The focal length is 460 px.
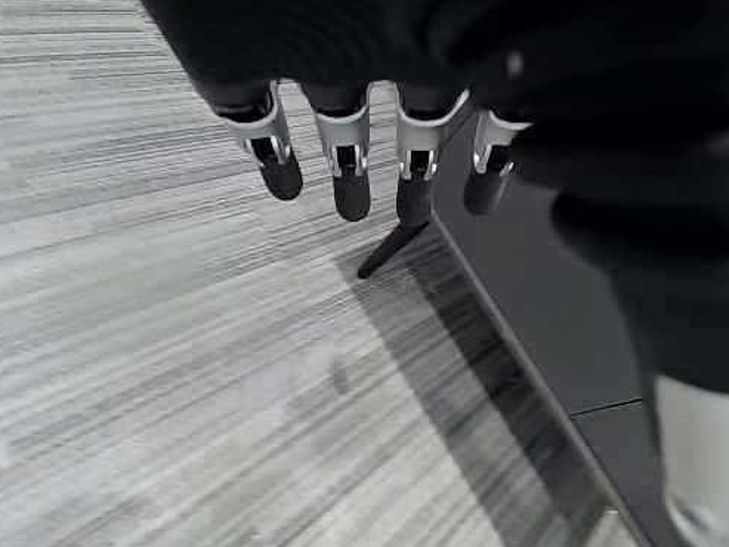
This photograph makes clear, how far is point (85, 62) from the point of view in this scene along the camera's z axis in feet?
2.469

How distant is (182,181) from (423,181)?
2.159 ft

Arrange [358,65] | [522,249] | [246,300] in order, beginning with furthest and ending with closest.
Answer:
[246,300] > [522,249] > [358,65]

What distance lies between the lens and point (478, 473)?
0.740 m

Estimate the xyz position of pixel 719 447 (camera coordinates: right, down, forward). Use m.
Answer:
(0.058, 0.029, 0.073)

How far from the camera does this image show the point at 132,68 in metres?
0.786

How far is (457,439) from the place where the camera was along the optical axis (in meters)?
0.749

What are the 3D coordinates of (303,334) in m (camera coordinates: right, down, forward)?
(-0.091, 0.093, 0.704)

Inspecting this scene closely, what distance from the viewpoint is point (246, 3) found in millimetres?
61

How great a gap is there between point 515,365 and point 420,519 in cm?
35.4

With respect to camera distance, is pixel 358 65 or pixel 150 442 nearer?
pixel 358 65

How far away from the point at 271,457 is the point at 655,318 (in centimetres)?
60.7

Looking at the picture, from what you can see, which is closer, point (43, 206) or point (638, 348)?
point (638, 348)

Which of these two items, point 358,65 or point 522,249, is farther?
point 522,249

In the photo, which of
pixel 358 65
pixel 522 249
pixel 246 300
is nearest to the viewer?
pixel 358 65

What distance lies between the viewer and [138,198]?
0.692 metres

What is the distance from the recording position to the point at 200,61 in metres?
0.073

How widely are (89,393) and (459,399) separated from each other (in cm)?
53.4

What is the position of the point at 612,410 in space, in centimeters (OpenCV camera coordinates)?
(27.7, 15.3, 50.5)

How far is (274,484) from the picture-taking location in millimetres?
592

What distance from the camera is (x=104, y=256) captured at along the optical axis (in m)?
0.634

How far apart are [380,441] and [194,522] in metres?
0.262

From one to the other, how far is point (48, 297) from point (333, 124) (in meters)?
0.589
